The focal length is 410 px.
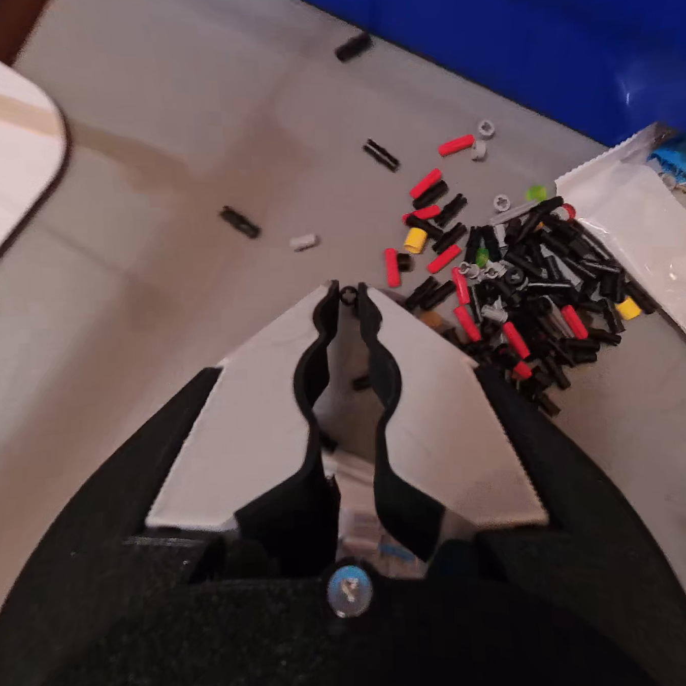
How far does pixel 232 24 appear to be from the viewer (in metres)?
0.17

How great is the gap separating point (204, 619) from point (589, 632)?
4.6 cm

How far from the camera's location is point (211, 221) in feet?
0.54

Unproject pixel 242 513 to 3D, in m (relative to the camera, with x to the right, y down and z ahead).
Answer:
(-0.016, 0.027, 0.066)

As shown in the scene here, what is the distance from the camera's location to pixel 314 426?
8.1 centimetres

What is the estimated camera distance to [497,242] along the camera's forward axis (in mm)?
167

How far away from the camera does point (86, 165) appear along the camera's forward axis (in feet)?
0.54

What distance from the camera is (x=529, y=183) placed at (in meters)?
0.18

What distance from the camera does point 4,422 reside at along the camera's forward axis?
15.5cm

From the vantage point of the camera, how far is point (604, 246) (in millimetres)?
171

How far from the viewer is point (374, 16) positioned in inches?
6.55

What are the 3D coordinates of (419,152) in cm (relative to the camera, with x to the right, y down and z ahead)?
(3.4, -8.3, 17.5)

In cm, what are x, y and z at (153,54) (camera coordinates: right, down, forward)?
(-7.9, -12.1, 16.9)

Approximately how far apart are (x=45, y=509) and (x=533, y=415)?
0.17 metres
